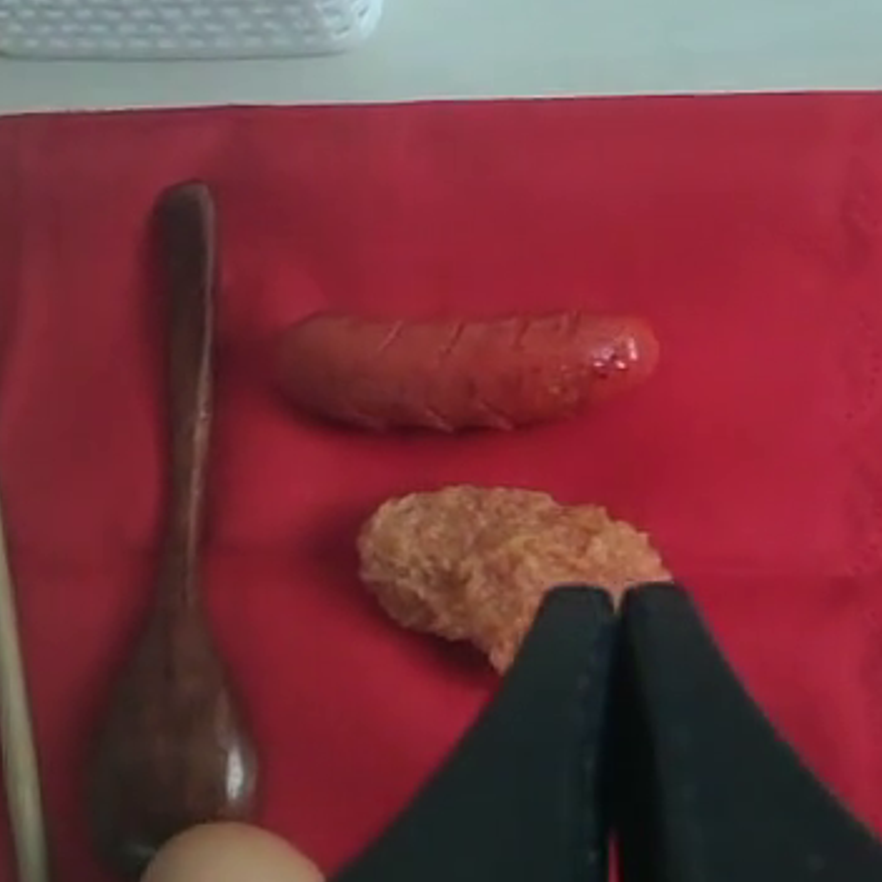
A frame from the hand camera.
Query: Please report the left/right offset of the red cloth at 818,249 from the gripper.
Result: right by 5.4cm
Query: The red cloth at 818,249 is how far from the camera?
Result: 31.1cm
